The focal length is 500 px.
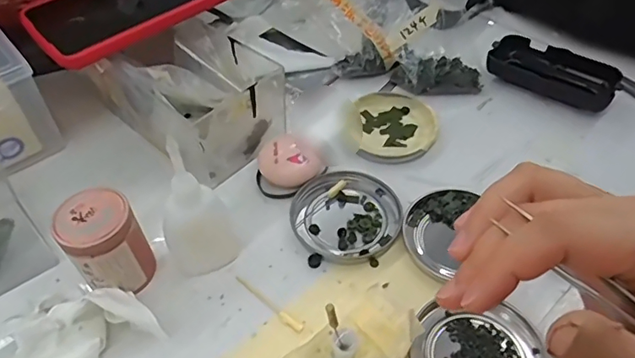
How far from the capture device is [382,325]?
282 mm

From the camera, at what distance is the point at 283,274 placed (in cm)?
34.3

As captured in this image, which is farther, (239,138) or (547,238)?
(239,138)

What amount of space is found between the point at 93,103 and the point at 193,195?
0.225 m

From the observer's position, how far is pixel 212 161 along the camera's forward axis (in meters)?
0.396

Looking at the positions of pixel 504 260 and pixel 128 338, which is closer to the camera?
pixel 504 260

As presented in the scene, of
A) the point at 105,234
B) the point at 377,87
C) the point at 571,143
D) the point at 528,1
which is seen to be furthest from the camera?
the point at 528,1

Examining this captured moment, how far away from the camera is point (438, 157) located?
1.346 feet

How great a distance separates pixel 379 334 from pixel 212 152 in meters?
0.195

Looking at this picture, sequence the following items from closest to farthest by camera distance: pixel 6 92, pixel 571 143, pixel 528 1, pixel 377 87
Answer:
pixel 6 92
pixel 571 143
pixel 377 87
pixel 528 1

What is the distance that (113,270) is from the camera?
31.1 cm

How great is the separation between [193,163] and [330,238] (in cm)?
12.6

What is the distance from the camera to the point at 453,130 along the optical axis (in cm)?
43.1

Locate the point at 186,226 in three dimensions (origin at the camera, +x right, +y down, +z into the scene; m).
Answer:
(-0.082, 0.030, 0.314)

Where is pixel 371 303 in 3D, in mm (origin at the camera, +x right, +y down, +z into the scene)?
(31, 72, 293)

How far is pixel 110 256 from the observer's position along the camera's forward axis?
0.988 ft

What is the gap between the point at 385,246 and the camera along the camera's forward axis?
354mm

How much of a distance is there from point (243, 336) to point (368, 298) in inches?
3.28

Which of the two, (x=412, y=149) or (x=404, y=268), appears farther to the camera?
(x=412, y=149)

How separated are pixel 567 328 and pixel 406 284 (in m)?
0.183

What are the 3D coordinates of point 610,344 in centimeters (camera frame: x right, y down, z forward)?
(9.1, 5.1, 15.6)

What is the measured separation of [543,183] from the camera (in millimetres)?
213
